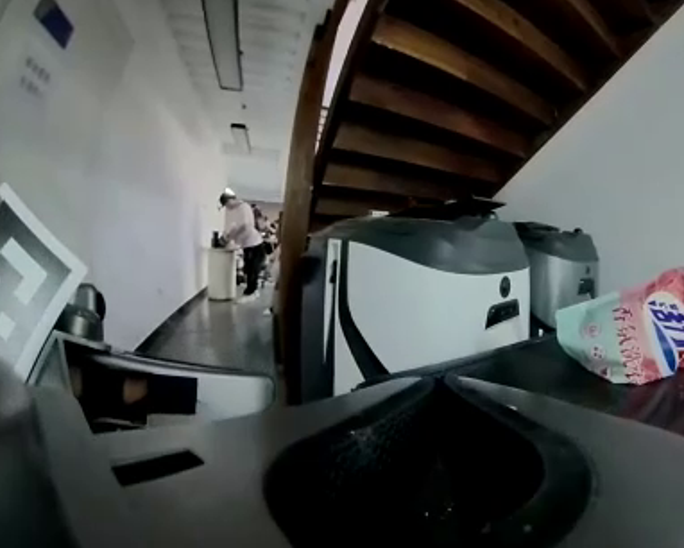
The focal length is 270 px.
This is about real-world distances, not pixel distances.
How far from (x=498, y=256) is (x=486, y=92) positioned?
1.052 meters

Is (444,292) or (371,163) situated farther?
(371,163)

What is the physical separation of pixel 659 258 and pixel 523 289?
1.007 m

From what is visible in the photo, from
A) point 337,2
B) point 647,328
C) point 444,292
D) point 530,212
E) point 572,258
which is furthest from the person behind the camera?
point 530,212

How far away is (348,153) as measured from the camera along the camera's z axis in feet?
4.790

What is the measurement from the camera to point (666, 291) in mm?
196

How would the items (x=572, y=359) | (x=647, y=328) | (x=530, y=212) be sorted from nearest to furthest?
(x=647, y=328)
(x=572, y=359)
(x=530, y=212)

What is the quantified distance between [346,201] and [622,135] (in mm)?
1807

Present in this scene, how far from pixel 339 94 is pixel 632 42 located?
1.648 m

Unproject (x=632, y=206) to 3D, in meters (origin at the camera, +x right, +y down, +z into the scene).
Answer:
(1.447, -0.318, 0.826)

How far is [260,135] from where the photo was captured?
4581 mm

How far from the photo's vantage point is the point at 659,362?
18.6 cm

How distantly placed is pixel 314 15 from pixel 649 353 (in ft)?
7.960

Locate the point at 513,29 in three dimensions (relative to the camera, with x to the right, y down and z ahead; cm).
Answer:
(65.3, -107.5, 73.4)

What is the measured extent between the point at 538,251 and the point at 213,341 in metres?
3.061

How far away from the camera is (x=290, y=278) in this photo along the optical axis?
1767mm

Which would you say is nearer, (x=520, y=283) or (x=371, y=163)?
(x=520, y=283)

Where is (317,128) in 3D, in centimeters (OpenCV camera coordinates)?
(-19.4, -90.0, 161.9)

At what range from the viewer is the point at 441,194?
184.3 cm

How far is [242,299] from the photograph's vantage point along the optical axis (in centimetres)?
480.2

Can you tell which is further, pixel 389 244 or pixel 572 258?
pixel 572 258

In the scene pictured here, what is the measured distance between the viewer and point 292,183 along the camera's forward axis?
1675mm

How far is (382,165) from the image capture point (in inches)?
66.11
